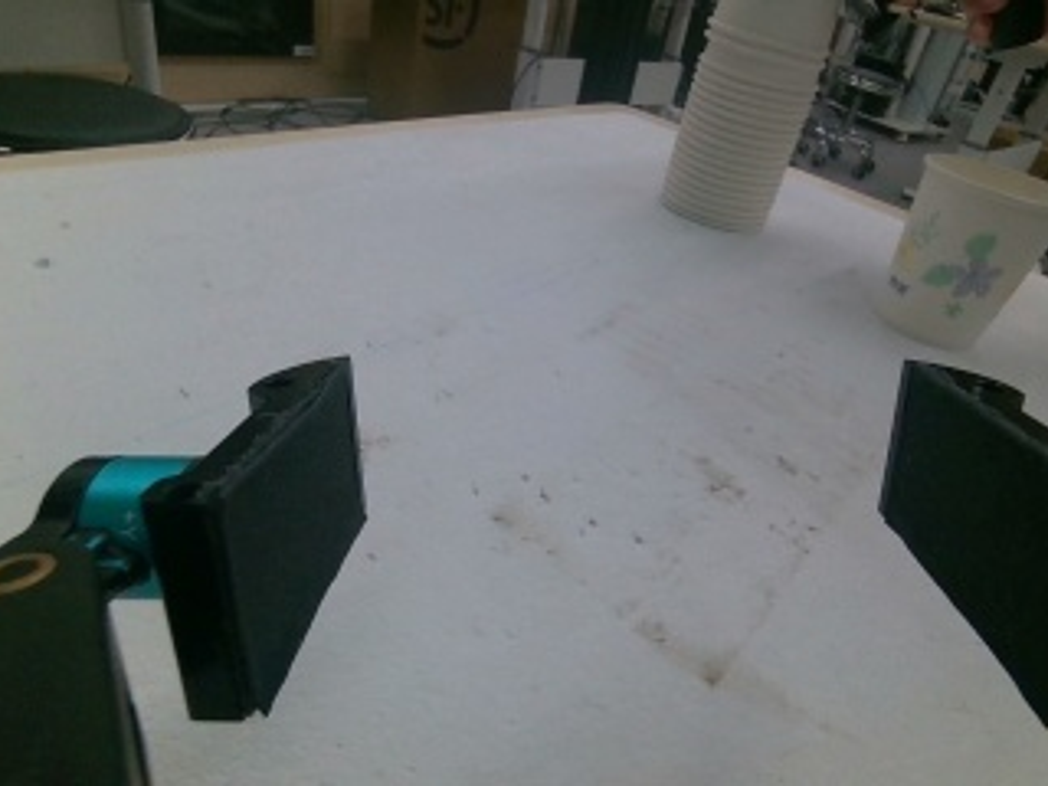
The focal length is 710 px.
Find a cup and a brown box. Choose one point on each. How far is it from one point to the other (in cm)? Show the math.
Cup: at (990, 214), depth ≈ 32.0 cm
Brown box: at (447, 40), depth ≈ 241.8 cm
Difference across the image ≈ 126.2 cm
Depth difference = 241.8 - 32.0 = 209.8 cm
Distance = sqrt(difference across the image^2 + depth difference^2) = sqrt(126.2^2 + 209.8^2) = 244.8 cm
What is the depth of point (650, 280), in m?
0.360
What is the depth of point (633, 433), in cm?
24.9
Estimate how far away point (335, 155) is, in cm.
41.9
